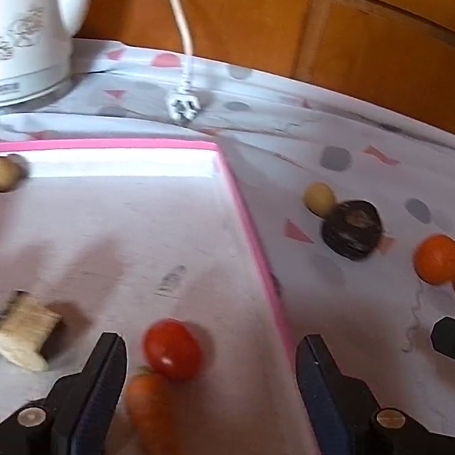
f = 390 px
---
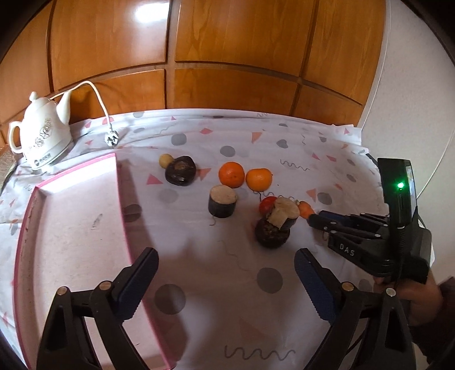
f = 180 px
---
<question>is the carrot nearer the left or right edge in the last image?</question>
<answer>right</answer>
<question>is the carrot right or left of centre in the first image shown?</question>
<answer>left</answer>
